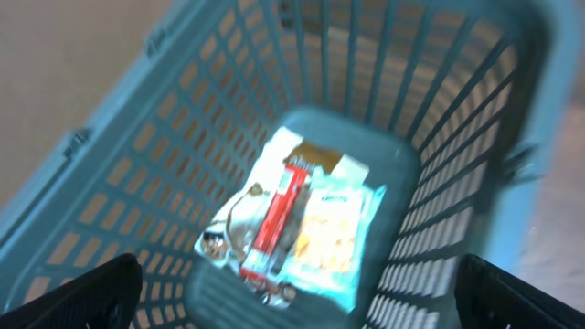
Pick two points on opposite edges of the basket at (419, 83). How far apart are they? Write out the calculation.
Real size ≈ 32.7 cm
Opposite edges: (41, 164), (547, 164)
Apparent size = 547 − 41 = 506 px
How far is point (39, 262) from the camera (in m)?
0.22
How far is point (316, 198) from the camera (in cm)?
29.6
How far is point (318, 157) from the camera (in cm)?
43.9
